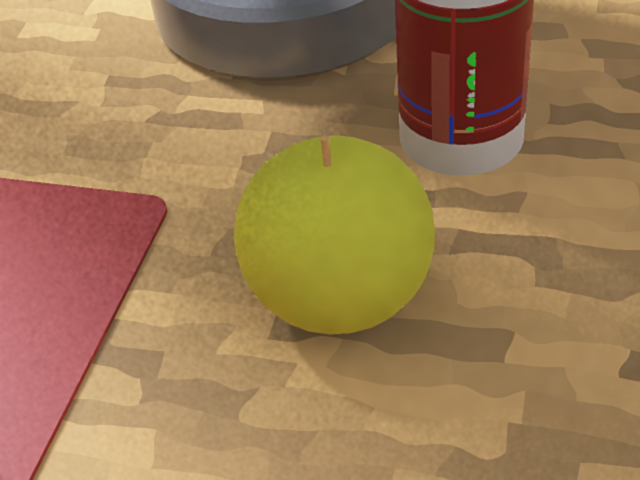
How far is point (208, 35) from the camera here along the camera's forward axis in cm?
43.4

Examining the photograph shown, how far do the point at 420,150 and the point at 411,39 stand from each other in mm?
48

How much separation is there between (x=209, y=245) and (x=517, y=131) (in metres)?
0.122

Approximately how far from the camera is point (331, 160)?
31.3 centimetres

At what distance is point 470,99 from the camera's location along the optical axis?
36.6cm

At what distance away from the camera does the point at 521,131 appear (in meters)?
0.393

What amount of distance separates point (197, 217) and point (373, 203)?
0.337ft

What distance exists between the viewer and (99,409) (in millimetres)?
327

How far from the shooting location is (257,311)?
0.351 meters

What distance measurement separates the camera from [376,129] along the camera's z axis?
415 millimetres

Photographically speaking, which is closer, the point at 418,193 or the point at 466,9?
the point at 418,193

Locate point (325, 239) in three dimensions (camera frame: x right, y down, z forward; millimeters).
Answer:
(2, 0, 301)

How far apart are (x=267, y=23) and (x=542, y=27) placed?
0.124m

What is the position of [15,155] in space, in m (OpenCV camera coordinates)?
(-0.124, -0.034, 0.422)

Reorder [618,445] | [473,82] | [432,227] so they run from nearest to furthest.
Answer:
1. [618,445]
2. [432,227]
3. [473,82]

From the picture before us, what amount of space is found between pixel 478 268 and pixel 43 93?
0.212m

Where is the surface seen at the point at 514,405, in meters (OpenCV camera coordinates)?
(0.059, 0.050, 0.315)

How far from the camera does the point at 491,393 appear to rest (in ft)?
1.047

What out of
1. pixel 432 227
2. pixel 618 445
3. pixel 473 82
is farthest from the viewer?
pixel 473 82

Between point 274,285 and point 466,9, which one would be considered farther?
point 466,9

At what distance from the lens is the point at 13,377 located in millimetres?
336

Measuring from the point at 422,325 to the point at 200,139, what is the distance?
133 mm

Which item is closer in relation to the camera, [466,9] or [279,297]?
[279,297]
